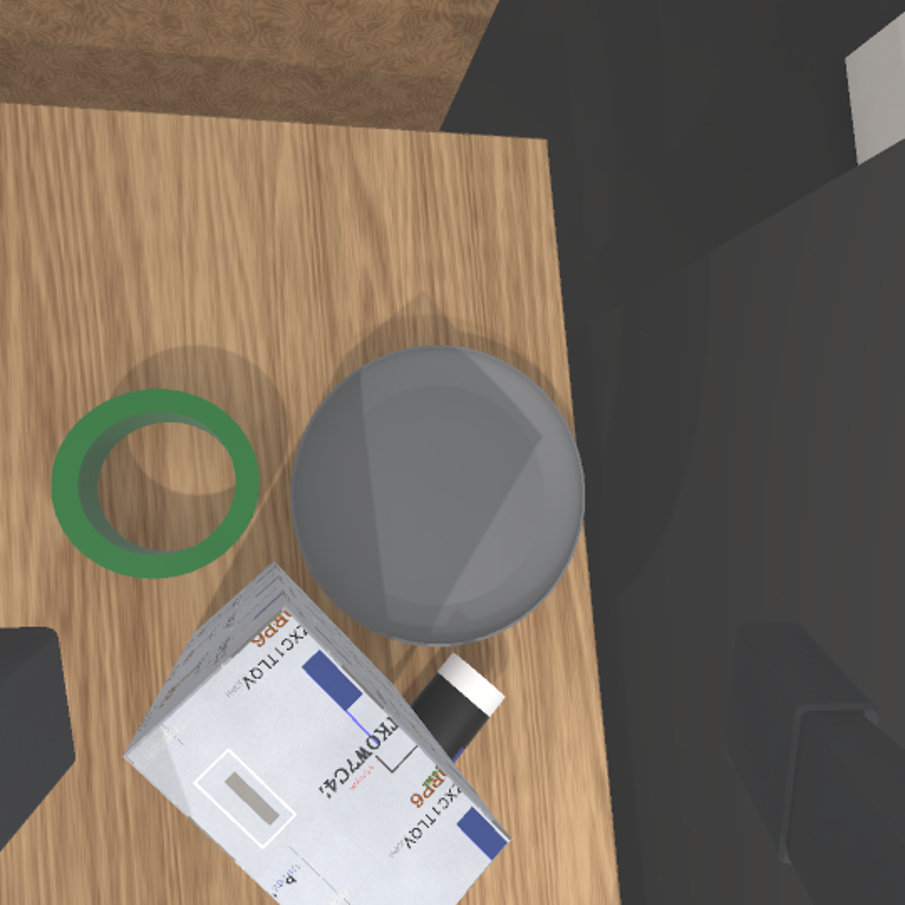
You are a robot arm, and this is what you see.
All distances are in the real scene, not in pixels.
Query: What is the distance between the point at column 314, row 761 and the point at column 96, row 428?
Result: About 24.4 cm.
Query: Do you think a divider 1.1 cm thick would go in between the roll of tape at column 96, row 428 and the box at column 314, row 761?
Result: Yes.
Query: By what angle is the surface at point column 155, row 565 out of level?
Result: About 0 degrees.
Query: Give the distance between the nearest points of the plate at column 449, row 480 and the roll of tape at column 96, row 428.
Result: About 1.7 cm.
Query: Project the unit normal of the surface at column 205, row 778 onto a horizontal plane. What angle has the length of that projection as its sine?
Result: About 0 degrees.
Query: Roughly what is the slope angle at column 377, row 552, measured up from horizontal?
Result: About 0 degrees.
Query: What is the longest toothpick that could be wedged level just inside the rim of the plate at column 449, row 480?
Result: About 18.7 cm.
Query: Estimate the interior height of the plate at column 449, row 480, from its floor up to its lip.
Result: About 1.5 cm.
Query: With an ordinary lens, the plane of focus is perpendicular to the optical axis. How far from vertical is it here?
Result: About 75 degrees.
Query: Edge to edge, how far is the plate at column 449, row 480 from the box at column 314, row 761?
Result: About 0.8 cm.
